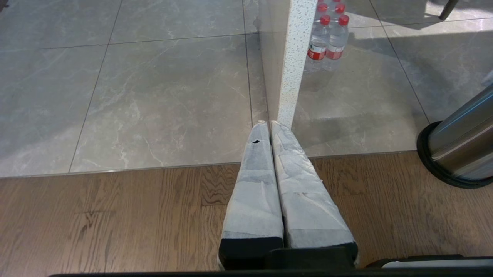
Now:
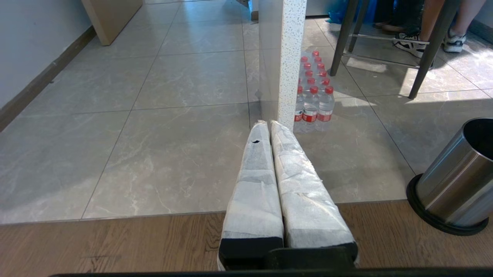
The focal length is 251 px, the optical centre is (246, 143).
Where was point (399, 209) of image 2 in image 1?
[407, 161]
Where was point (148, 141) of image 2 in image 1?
[132, 82]
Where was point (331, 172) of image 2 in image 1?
[337, 120]
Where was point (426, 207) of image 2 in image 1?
[436, 158]
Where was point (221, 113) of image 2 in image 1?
[214, 47]
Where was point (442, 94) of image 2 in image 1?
[475, 21]
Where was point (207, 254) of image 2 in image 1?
[204, 209]
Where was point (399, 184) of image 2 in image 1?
[411, 133]
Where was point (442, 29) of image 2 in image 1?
out of view
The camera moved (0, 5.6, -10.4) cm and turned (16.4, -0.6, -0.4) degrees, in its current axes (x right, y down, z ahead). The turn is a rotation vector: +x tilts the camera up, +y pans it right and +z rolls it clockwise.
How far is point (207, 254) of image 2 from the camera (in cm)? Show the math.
In image 1: (204, 209)
Lens distortion: small
Corrected for the turn = (204, 209) rotated by (-16.4, 0.6, 0.4) degrees = (201, 294)
Disparity in y = 294 - 254 = 40 px
Pixels from centre = 294 - 143 = 151 px
Depth = (focal length × move down - pixels from centre × move ahead) / disparity = (251 × 5.6 - 151 × (-10.4)) / 40 = (1405.6 - (-1570.4)) / 40 = 2976 / 40 = 74.4 cm
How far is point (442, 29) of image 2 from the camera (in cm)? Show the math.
In image 1: out of view, so can't triangulate
Estimated depth ≈ 102.3 cm
